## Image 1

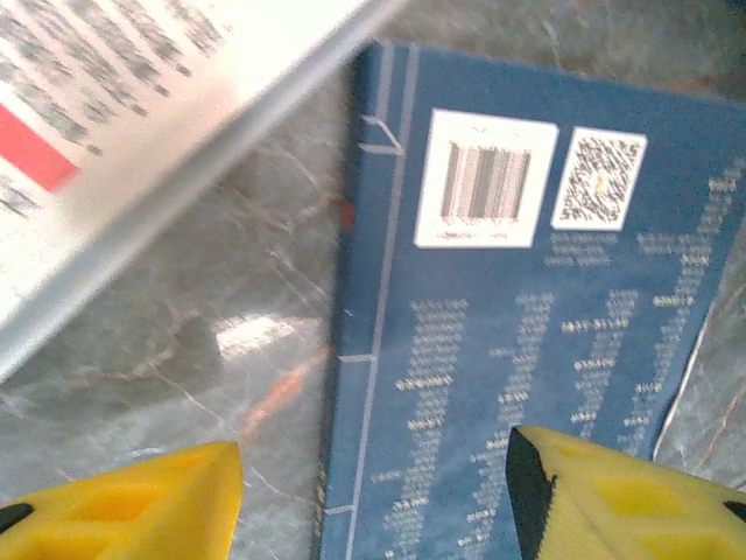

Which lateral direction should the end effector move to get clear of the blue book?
Left.
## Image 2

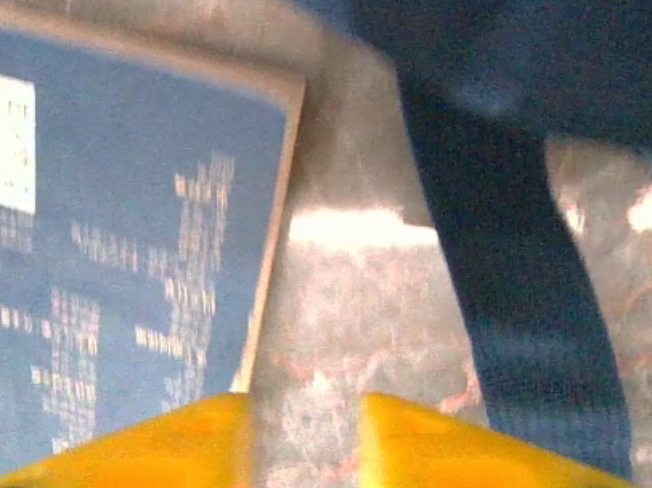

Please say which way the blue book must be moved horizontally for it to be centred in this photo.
Right.
